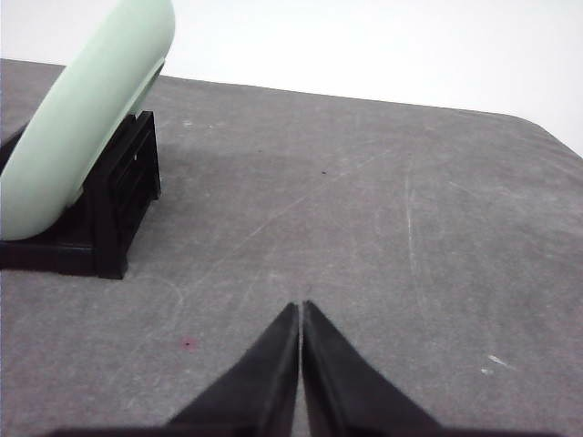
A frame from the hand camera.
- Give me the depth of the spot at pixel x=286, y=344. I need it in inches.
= 3.7
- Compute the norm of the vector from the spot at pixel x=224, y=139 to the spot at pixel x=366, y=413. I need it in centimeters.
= 45.5
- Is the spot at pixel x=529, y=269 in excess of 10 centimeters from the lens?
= Yes.
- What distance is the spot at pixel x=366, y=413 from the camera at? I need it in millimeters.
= 69
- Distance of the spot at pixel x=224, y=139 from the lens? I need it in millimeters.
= 494
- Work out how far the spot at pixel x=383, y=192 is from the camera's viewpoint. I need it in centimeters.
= 42.7
